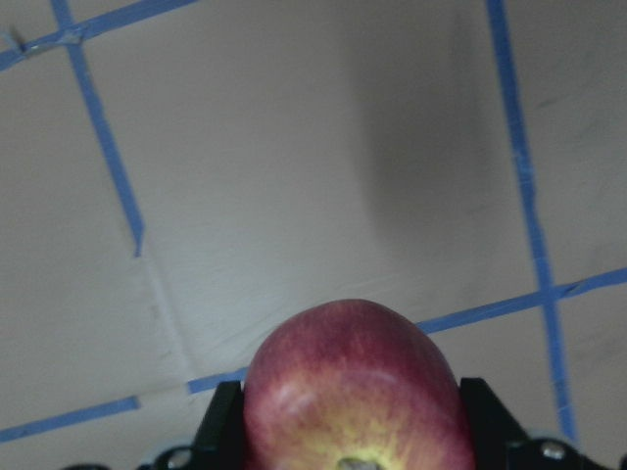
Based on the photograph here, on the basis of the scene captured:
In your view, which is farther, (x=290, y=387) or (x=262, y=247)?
(x=262, y=247)

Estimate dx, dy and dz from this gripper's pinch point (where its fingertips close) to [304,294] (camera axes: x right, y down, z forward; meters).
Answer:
(-0.019, -0.019, 0.140)

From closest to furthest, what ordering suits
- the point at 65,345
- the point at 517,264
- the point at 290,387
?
the point at 290,387, the point at 517,264, the point at 65,345

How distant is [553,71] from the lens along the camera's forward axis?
0.264 meters

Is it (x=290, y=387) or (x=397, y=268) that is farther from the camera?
(x=397, y=268)

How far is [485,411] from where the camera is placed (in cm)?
12.8

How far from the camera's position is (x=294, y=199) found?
28.6cm

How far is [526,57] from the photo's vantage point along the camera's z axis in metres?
0.263

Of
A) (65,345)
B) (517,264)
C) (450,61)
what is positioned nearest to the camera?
(450,61)

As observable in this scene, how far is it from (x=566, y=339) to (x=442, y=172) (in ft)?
0.464

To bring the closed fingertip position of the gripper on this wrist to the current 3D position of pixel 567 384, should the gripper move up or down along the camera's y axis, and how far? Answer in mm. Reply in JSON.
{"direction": "down", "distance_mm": 44}

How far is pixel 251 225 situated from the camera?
11.44 inches

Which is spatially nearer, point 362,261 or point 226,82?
point 226,82

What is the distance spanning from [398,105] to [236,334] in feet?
0.593

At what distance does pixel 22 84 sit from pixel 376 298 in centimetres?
25.7

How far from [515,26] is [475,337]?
0.192 meters

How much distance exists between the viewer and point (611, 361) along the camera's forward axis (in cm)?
30.5

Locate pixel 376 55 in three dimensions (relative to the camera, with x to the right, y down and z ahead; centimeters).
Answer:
(3.6, -10.5, 26.5)

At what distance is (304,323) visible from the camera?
14.9 cm

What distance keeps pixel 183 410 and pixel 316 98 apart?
232 millimetres

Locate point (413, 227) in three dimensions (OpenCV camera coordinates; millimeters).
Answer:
(62, -5, 288)

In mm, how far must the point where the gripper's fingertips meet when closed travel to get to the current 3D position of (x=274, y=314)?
149

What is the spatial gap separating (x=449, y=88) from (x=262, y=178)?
0.124m

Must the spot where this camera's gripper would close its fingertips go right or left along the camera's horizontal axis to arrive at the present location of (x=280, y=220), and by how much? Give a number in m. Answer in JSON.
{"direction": "left", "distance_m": 0.034}

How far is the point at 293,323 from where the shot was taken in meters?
0.152

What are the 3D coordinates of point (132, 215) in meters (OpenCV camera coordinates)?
(-0.117, -0.012, 0.292)

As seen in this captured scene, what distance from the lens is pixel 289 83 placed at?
270 millimetres
